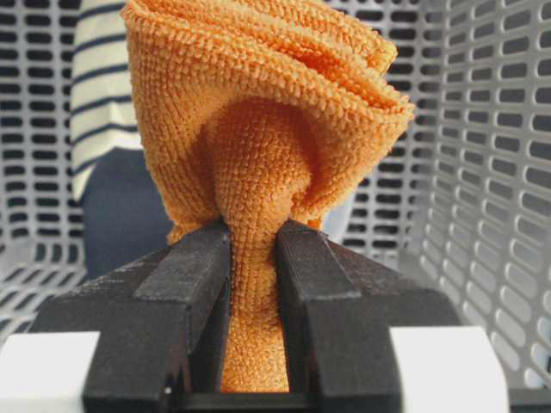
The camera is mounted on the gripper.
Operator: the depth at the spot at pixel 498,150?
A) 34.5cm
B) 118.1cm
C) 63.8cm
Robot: A
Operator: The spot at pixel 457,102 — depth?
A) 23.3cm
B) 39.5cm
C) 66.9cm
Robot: B
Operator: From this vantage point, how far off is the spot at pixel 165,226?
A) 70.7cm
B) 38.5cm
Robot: B
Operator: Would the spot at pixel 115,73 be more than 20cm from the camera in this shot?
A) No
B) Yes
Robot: B
